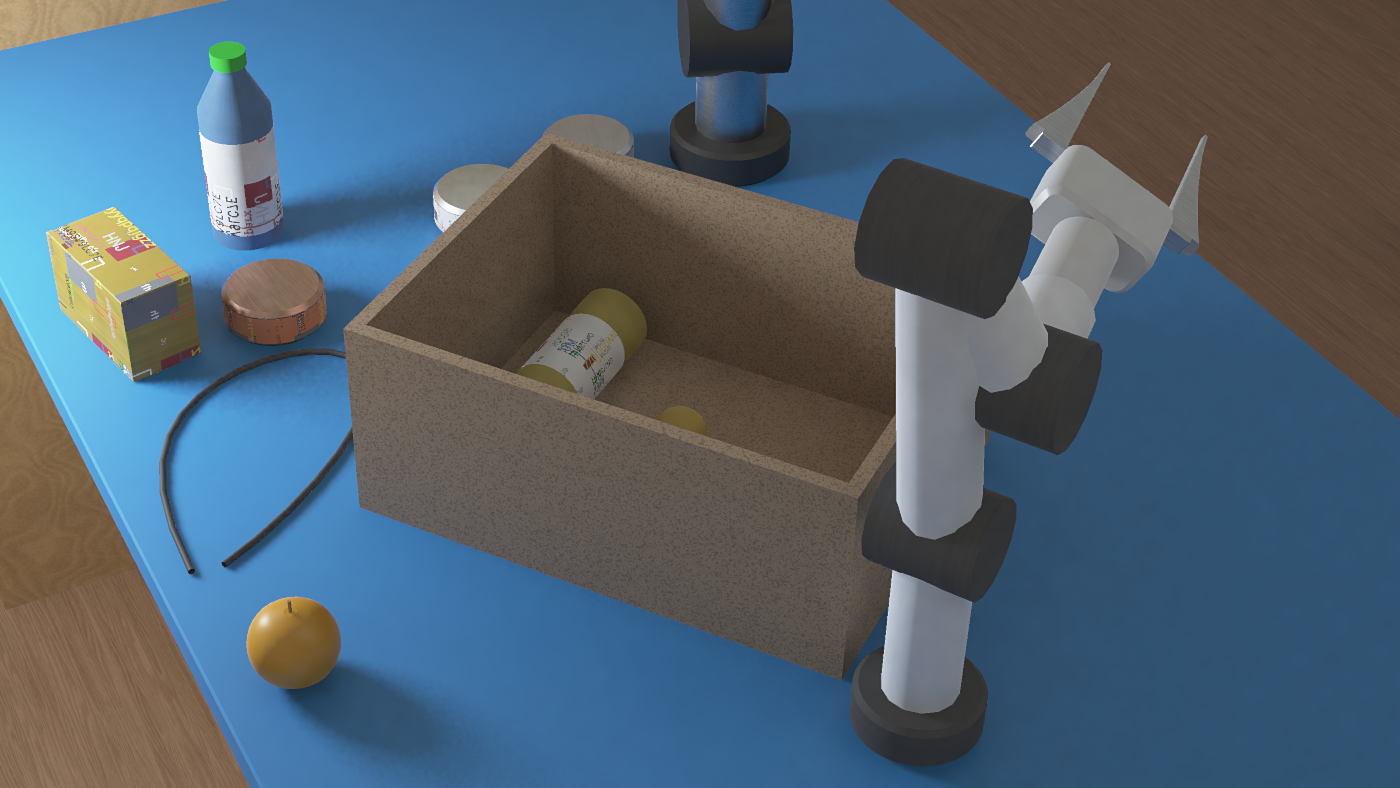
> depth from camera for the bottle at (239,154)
Approximately 1.93 m
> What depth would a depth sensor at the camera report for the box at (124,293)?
Approximately 1.80 m
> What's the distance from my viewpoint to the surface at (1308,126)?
Approximately 3.58 m
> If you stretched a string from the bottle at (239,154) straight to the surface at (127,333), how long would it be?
Approximately 0.21 m
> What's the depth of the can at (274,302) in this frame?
Approximately 1.87 m
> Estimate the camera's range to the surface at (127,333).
Approximately 1.81 m
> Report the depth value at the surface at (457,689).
Approximately 1.58 m
